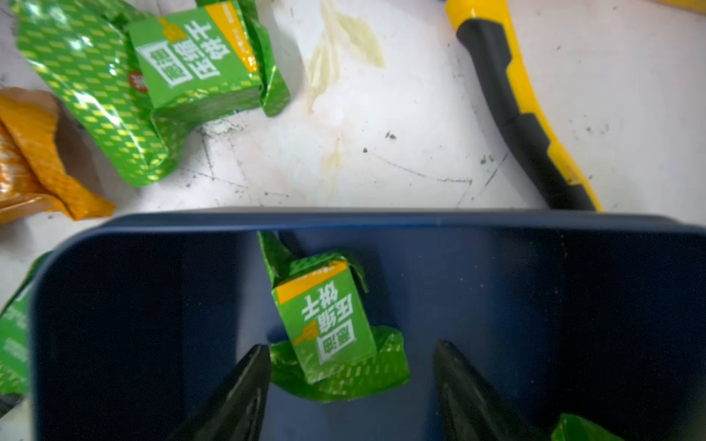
(1) What's the sideways correction so the jaws line up with the green packet at pixel (339,359)? Use centimetres.
Solution: 0.5 cm left.
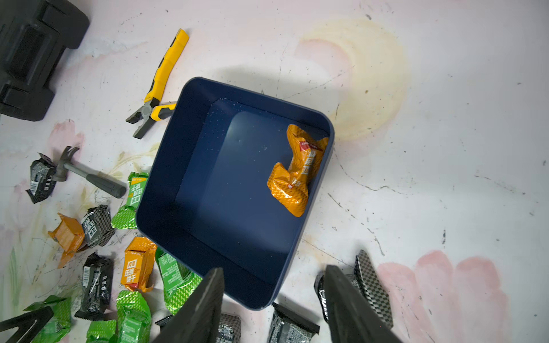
(2) What's the sideways correction so the jaws line up with the green packet at pixel (124,217)? Use centimetres.
Solution: 21.5 cm left.
